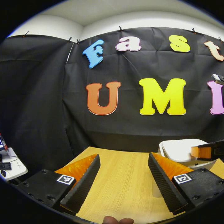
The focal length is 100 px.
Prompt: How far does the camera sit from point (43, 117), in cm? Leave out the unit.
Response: 64.5

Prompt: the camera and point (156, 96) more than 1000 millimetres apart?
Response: nope

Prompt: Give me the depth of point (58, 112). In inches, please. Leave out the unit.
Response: 30.3

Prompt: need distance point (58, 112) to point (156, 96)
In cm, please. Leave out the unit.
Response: 80.2

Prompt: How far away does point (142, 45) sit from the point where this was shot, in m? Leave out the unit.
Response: 0.618

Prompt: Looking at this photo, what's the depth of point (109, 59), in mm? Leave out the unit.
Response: 719

